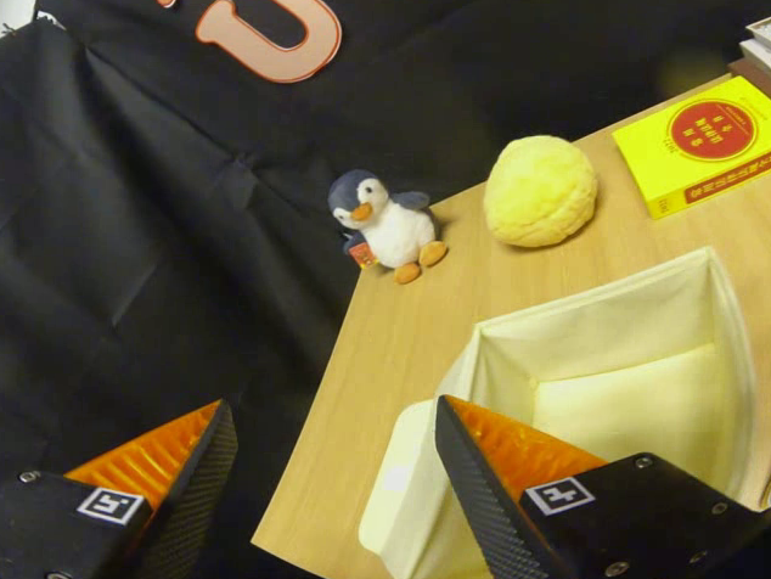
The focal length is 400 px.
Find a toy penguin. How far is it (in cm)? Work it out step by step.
Pixel: (389, 217)
Edges: (329, 189), (442, 257)
Span in the image = √((442 − 329)² + (257 − 189)²) = 132 px
Physical span ≈ 22.6 cm
Depth = focal length × physical span ÷ span in the image = 400 × 22.6 ÷ 132 = 68.5 cm
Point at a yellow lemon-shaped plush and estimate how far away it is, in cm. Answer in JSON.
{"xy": [540, 192], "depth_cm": 43.7}
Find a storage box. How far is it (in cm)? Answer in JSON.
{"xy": [615, 365], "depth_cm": 27.7}
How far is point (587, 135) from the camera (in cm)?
62.6
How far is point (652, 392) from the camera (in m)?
0.239
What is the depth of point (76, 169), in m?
0.788
